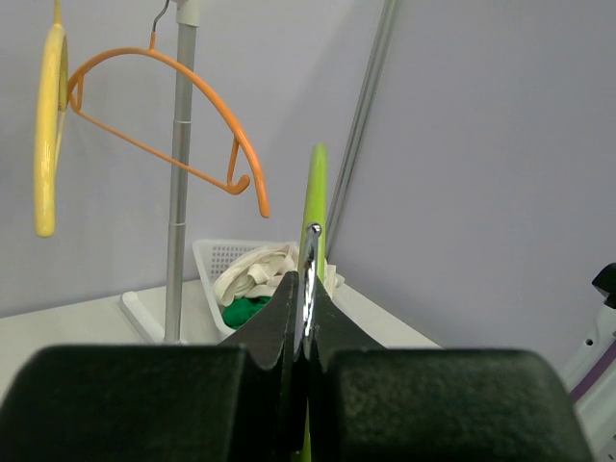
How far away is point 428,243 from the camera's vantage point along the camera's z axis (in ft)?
3.085

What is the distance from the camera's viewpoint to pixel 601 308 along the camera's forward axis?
309 millimetres

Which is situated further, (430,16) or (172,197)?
(430,16)

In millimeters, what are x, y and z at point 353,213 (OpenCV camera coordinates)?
(129, -62, 1098)

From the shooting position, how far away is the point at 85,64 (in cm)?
48.3

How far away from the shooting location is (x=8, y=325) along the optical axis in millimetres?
614

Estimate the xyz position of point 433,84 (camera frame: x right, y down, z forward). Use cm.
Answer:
(29.5, -35.7, 88.6)

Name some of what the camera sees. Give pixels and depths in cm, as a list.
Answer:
- green bar (317, 193): 20.5 cm

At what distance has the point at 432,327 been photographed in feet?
3.130

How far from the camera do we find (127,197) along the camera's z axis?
696mm

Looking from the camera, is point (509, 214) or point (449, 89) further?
point (449, 89)

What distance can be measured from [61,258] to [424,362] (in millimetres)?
772

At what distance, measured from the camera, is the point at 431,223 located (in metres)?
0.929

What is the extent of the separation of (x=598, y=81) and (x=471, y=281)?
459 millimetres

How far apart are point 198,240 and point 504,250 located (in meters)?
0.676

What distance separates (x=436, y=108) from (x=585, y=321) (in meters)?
0.551

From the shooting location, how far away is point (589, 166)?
2.257ft

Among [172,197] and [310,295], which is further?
[172,197]
